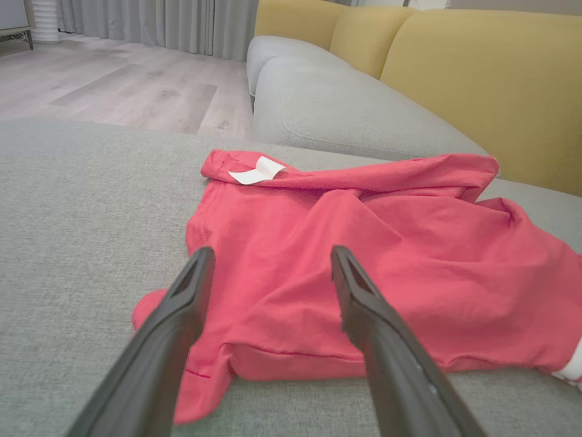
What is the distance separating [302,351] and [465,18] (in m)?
1.309

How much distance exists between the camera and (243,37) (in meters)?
3.205

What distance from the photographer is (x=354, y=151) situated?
62.7 cm

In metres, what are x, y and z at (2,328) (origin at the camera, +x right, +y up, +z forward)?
(-0.152, -0.057, 0.138)

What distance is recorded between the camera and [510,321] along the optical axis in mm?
183

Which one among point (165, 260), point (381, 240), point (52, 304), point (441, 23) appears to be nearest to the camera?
point (52, 304)

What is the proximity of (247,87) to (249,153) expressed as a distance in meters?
2.213

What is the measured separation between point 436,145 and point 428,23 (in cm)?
86.6

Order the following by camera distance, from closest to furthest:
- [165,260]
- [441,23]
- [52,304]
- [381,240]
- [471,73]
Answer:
[52,304] < [165,260] < [381,240] < [471,73] < [441,23]

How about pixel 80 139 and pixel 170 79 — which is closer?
pixel 80 139

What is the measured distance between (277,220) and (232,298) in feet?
0.270

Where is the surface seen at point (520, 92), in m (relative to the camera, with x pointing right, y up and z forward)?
(0.571, 0.314, 0.766)

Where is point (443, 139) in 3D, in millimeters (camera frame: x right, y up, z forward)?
(350, 181, 709)

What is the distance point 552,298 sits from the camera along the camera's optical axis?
198 millimetres

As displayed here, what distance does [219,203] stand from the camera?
243 mm

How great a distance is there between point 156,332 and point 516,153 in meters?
0.920

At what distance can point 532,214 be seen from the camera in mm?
380

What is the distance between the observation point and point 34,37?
7.512ft

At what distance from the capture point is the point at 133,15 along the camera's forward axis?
2982mm

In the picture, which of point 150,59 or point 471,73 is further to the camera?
point 150,59

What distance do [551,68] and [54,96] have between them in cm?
195.1

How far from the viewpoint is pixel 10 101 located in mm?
1267

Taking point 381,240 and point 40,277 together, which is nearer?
point 40,277
